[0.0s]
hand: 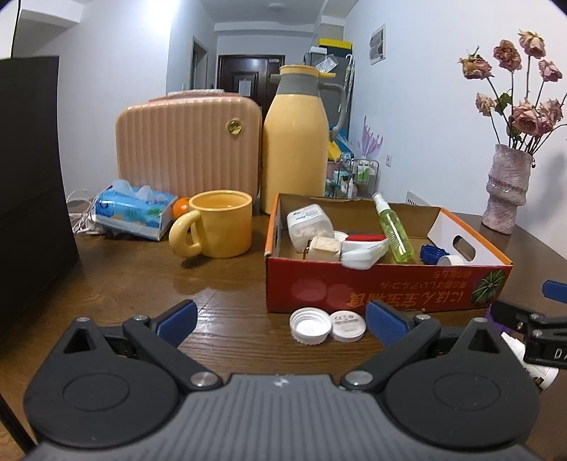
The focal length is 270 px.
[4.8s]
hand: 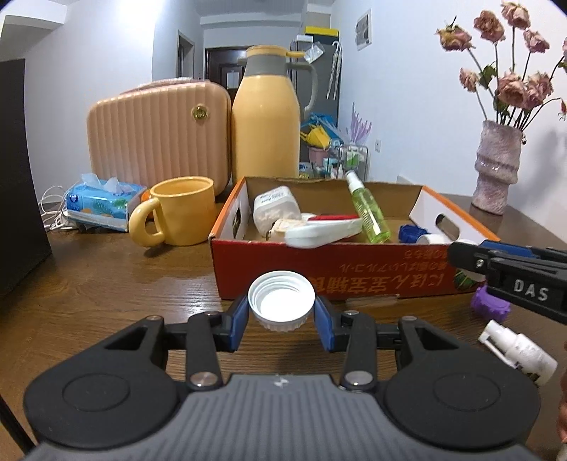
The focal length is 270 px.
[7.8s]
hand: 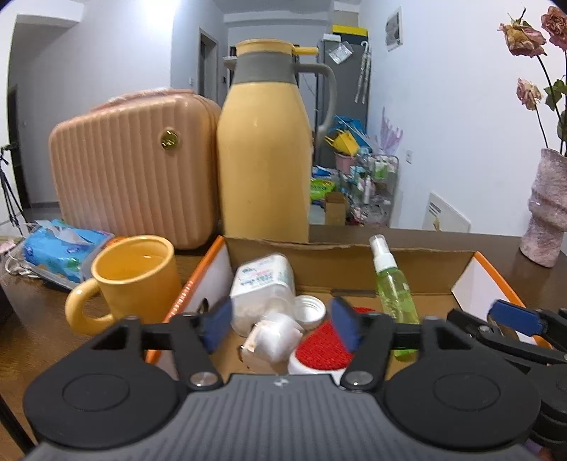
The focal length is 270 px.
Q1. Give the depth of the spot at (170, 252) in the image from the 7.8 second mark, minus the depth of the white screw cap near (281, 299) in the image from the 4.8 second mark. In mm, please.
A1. 101 mm

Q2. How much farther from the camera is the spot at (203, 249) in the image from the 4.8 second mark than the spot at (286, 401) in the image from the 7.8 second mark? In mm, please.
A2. 301 mm

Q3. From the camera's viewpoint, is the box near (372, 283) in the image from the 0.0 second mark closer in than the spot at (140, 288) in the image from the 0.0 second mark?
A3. yes

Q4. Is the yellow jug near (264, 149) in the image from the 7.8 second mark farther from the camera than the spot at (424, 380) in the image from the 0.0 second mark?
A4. yes

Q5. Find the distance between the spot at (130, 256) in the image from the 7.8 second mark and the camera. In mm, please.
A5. 279 mm

